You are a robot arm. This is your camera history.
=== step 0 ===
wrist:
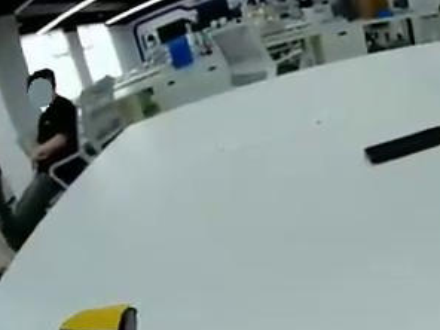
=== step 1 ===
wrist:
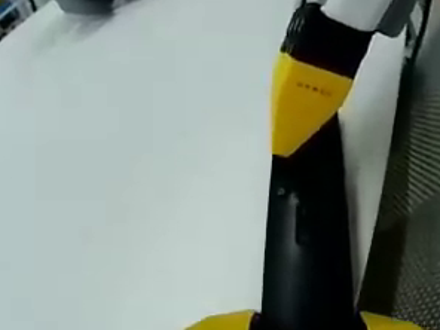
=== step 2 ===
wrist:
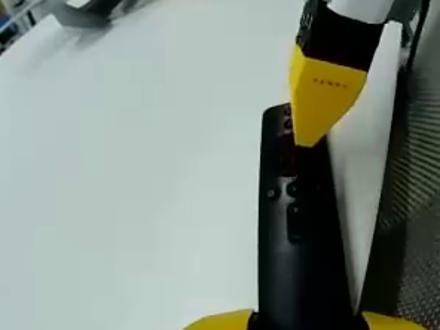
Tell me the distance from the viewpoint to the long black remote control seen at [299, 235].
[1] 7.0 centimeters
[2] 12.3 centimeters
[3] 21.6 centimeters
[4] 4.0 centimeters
[2] 12.3 centimeters
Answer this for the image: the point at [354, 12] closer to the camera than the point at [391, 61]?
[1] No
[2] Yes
[2] Yes
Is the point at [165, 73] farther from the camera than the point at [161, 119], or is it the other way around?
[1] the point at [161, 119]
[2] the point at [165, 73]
[2] the point at [165, 73]
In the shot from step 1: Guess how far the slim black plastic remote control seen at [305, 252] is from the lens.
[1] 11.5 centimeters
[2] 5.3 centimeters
[1] 11.5 centimeters
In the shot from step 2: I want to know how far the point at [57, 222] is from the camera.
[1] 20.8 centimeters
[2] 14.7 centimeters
[1] 20.8 centimeters
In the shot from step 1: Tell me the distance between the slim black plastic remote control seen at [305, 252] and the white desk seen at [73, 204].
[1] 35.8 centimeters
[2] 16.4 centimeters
[2] 16.4 centimeters
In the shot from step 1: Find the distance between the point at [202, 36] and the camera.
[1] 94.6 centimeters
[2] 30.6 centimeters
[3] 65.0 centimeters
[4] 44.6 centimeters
[2] 30.6 centimeters
